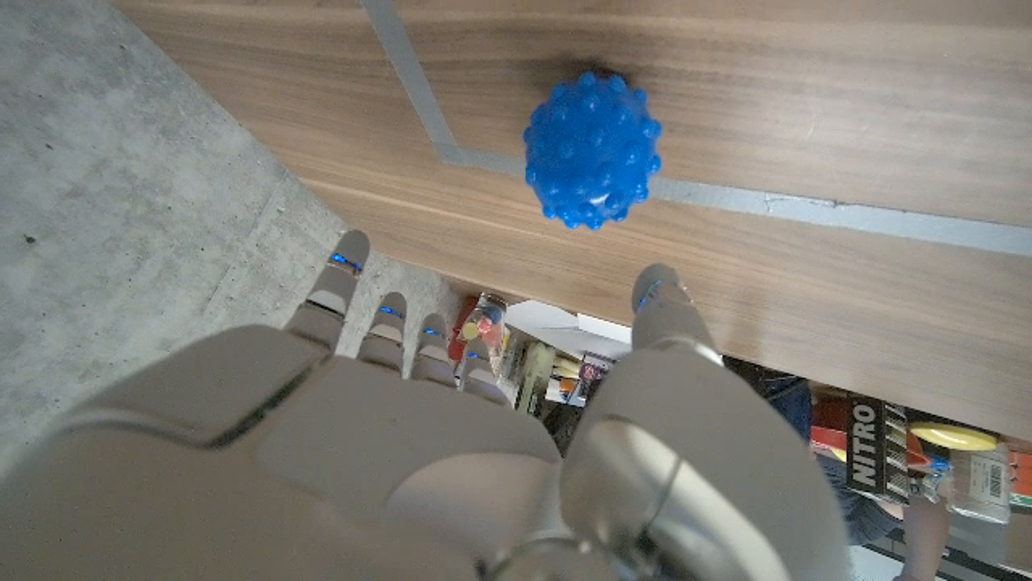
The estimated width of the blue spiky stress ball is 2.1 inches.
